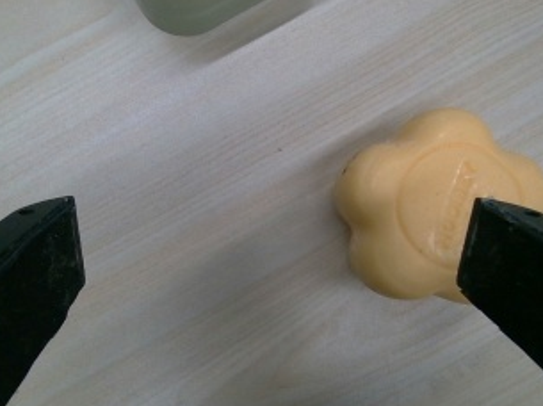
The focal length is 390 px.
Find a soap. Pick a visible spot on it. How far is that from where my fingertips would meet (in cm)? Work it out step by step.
Where the fingertips would meet: at (278, 217), depth ~ 11.2 cm
Soap: at (410, 186), depth ~ 11.7 cm
Forward = object depth - fingertip depth = 11.7 - 11.2 = 0.5 cm
Right of the fingertips ~ 4.0 cm
Down from the fingertips ~ -0.9 cm
Distance = sqrt(forward**2 + right**2 + down**2) = sqrt(0.5**2 + 4.0**2 + (-0.9)**2) = 4.1 cm
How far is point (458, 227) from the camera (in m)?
0.12
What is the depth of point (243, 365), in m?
0.15
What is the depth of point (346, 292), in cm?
14.9
